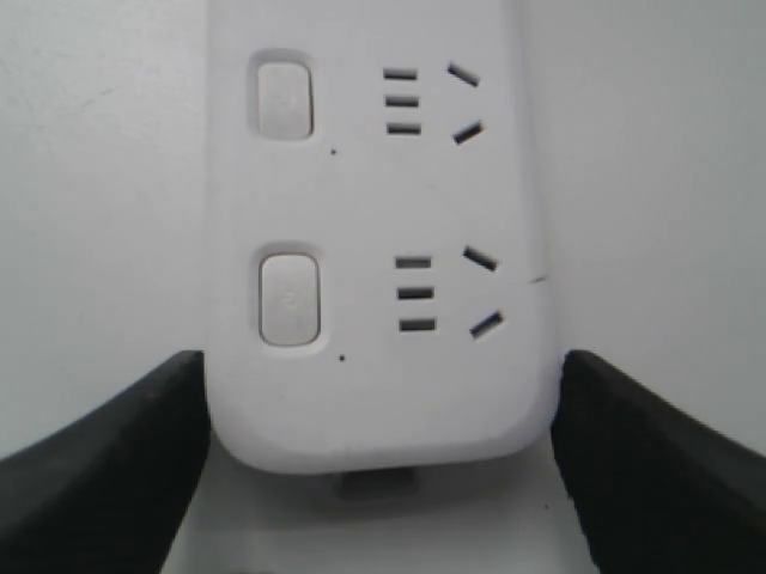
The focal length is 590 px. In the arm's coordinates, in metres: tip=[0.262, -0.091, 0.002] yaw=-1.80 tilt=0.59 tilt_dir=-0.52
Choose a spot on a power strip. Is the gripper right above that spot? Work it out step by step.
Power strip: pixel (381, 325)
Spot straight below the gripper: (389, 417)
Offset right in the picture ≈ -0.004 m
Offset up in the picture ≈ 0.018 m
Picture right, in the arm's axes = (cos(yaw), sin(yaw)) = (cos(-1.80), sin(-1.80)) = (-0.227, -0.974)
Picture up, in the arm's axes = (-sin(yaw), cos(yaw)) = (0.974, -0.227)
Move = offset right × picture right + offset up × picture up = -0.004 × (-0.227, -0.974) + 0.018 × (0.974, -0.227) = (0.018, 0.000) m
Goal = tip + move = (0.262, -0.091) + (0.018, 0.000) = (0.280, -0.091) m
Distance to move = √(0.018² + 0.000²) = 0.018 m
Lined up (within 0.02 m)? 0.018 < 0.02, so yes
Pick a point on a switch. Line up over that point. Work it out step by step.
Switch: pixel (289, 275)
Spot straight below the gripper: (389, 417)
Offset right in the picture ≈ -0.022 m
Offset up in the picture ≈ 0.027 m
Picture right, in the arm's axes = (cos(yaw), sin(yaw)) = (cos(-1.80), sin(-1.80)) = (-0.227, -0.974)
Picture up, in the arm's axes = (-sin(yaw), cos(yaw)) = (0.974, -0.227)
Move = offset right × picture right + offset up × picture up = -0.022 × (-0.227, -0.974) + 0.027 × (0.974, -0.227) = (0.031, 0.015) m
Goal = tip + move = (0.262, -0.091) + (0.031, 0.015) = (0.293, -0.076) m
Distance to move = √(0.031² + 0.015²) = 0.034 m
Lined up before the move (within 0.02 m)? 0.034 ≥ 0.02, so no
